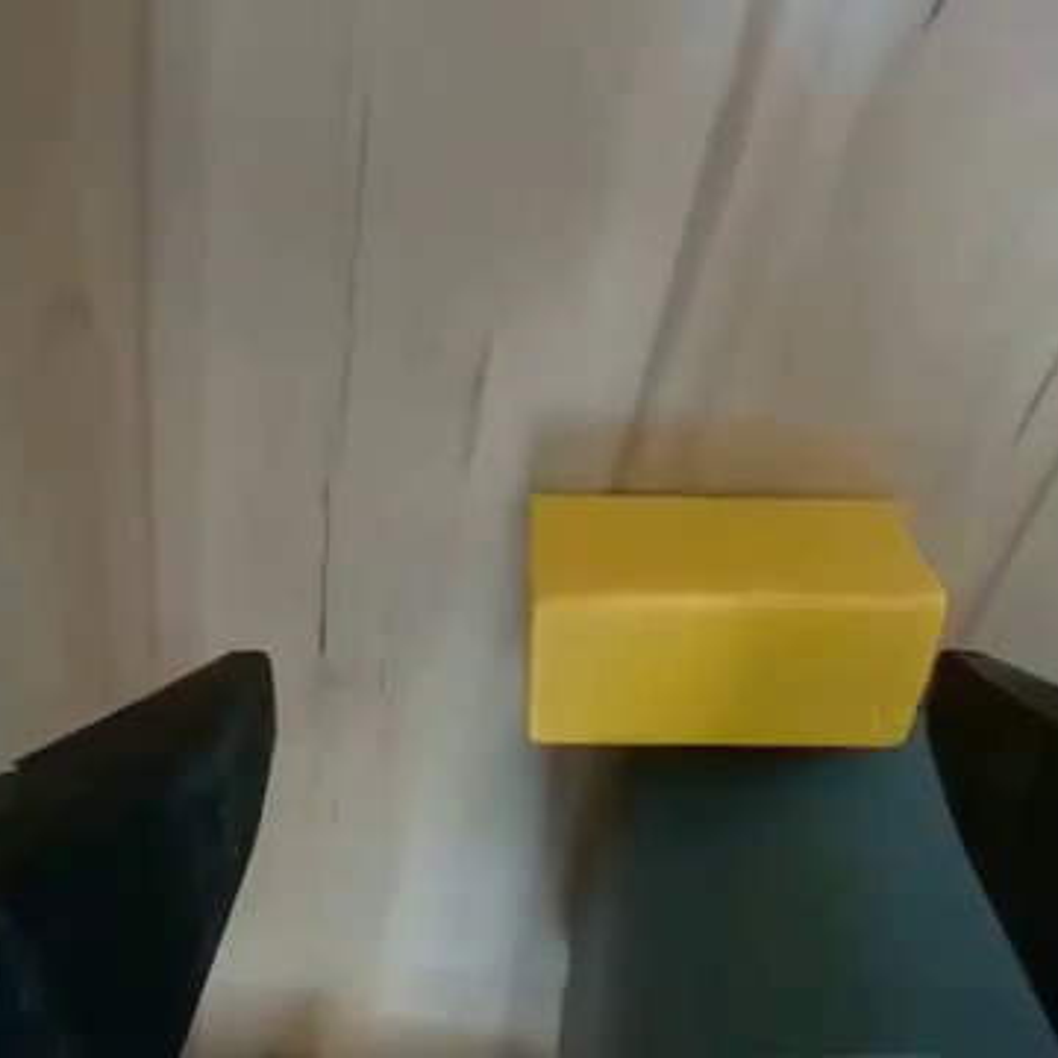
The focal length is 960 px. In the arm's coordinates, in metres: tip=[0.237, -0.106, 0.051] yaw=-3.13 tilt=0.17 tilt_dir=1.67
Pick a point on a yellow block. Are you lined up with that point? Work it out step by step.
Yellow block: pixel (733, 621)
Going straight down, the gripper lands at: (572, 521)
Gap right in the picture ≈ 0.022 m
Gap up in the picture ≈ -0.009 m
Picture right, in the arm's axes = (cos(yaw), sin(yaw)) = (cos(-3.13), sin(-3.13)) = (-1.000, -0.012)
Picture up, in the arm's axes = (-sin(yaw), cos(yaw)) = (0.012, -1.000)
Move = gap right · picture right + gap up · picture up = 0.022 · (-1.000, -0.012) + (-0.009) · (0.012, -1.000) = (-0.022, 0.009) m
Target = tip + move = (0.237, -0.106) + (-0.022, 0.009) = (0.215, -0.097) m
Distance to move = √((-0.022)² + 0.009²) = 0.024 m
Lined up (within 0.02 m)? 0.024 ≥ 0.02, so no
